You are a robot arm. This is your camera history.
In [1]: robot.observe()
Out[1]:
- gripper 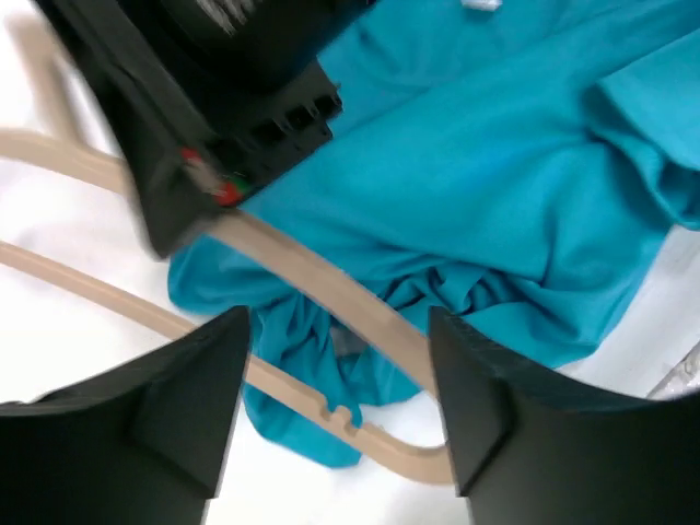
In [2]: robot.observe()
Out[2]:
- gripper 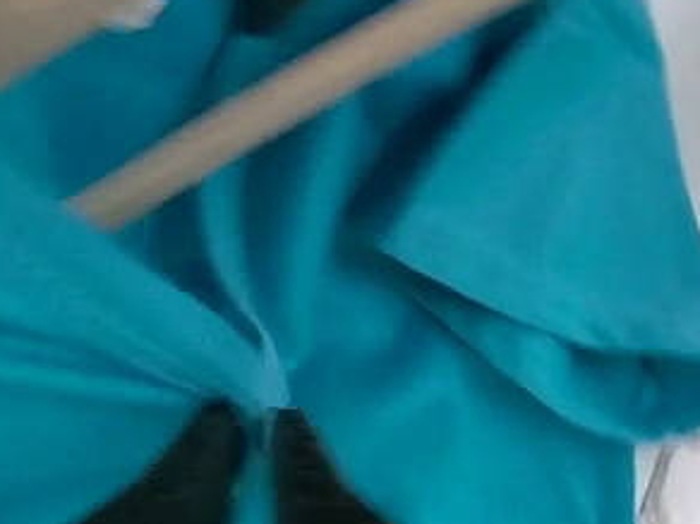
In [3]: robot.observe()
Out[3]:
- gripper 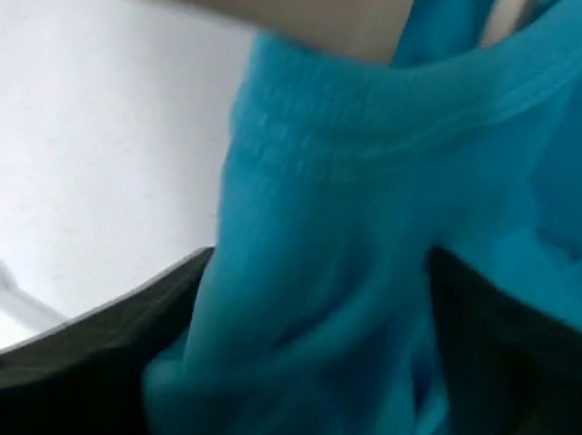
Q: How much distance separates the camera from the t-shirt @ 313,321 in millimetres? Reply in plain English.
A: From the lens, the t-shirt @ 313,321 is about 116 mm away.
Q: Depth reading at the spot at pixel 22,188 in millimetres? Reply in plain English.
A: The spot at pixel 22,188 is at a depth of 343 mm.
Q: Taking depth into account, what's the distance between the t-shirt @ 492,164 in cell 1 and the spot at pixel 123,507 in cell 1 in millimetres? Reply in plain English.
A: The spot at pixel 123,507 in cell 1 lies at a distance from the t-shirt @ 492,164 in cell 1 of about 286 mm.
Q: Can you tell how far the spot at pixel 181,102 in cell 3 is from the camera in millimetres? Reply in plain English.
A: The spot at pixel 181,102 in cell 3 appears at a camera distance of 275 mm.
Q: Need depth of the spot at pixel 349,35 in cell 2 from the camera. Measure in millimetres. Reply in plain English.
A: The estimated depth of the spot at pixel 349,35 in cell 2 from the camera is 267 mm.
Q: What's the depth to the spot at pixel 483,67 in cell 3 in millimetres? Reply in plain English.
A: The z-distance from the camera to the spot at pixel 483,67 in cell 3 is 115 mm.
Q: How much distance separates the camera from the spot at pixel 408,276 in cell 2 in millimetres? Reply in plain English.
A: The spot at pixel 408,276 in cell 2 has a depth from the camera of 292 mm.
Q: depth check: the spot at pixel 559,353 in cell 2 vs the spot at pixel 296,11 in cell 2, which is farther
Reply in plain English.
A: In terms of distance to the camera, between the spot at pixel 559,353 in cell 2 and the spot at pixel 296,11 in cell 2 the larger belongs to the spot at pixel 559,353 in cell 2.
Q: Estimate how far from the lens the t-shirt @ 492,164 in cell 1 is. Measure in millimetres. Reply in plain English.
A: From where the picture was taken, the t-shirt @ 492,164 in cell 1 is about 296 mm away.
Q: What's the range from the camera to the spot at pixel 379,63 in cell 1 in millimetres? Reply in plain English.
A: From the lens, the spot at pixel 379,63 in cell 1 is about 335 mm away.
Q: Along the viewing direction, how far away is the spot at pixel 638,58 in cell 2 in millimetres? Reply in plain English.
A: In camera coordinates, the spot at pixel 638,58 in cell 2 has a depth of 308 mm.
